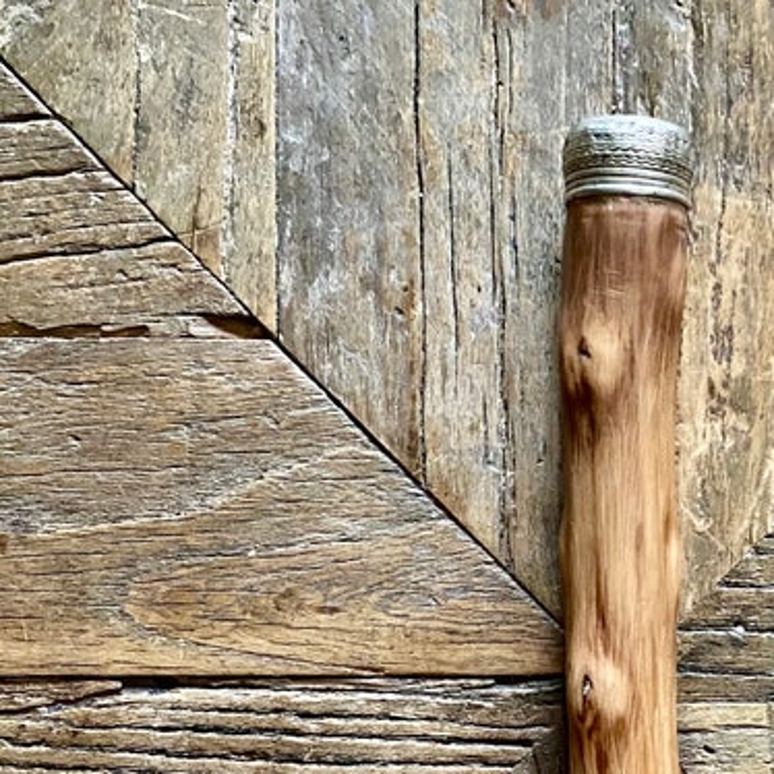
Judge whether the spot at pixel (255, 218) lies more than 0.25 m away from the camera. Yes.
Based on this photo, what's the distance between the walking stick shaft seen at (623, 566) and the silver metal cap seen at (628, 158)? 0.087 m.
Please report the distance between the lens and the walking stick shaft. 0.398 m.
distance from camera to the silver metal cap? 0.394 m.
Tell me the distance from the camera to the spot at pixel (5, 526). 0.428 m.
Please determine how far apart the spot at pixel (530, 663) and the spot at pixel (255, 218) are. 0.121 m.
Is the separation between the spot at pixel (574, 555) and the camera under 0.2 m? No.
